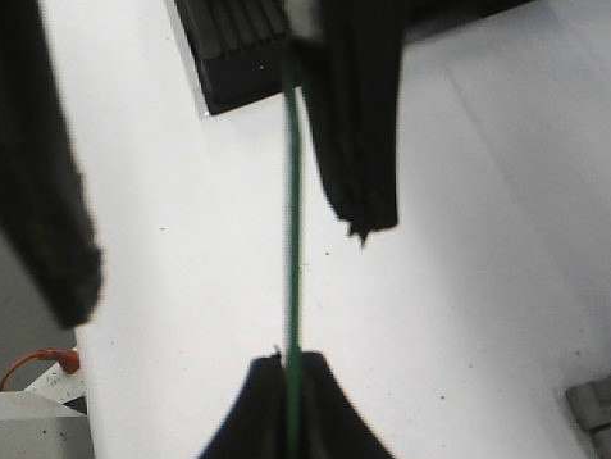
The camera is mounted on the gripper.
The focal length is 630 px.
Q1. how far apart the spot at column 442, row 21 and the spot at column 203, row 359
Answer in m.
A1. 0.246

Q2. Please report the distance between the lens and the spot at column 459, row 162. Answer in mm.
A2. 350

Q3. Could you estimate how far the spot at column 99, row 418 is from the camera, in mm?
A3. 306

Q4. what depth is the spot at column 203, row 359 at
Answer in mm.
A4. 314

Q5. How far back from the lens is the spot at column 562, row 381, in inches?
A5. 11.5

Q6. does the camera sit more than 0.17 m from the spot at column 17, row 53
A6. no

